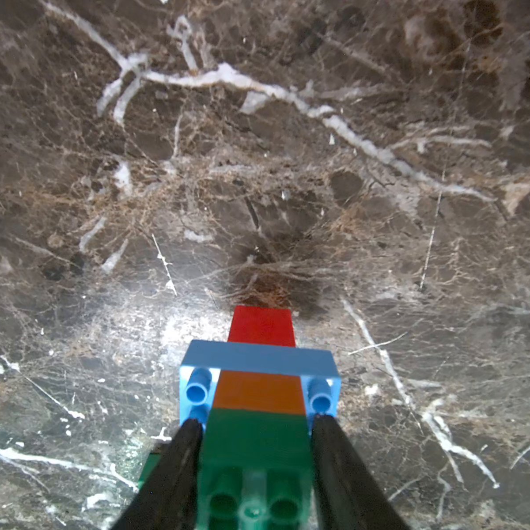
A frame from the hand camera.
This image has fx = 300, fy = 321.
Distance, please: fingertips to the lego bricks at (259, 389). around 1.4 centimeters
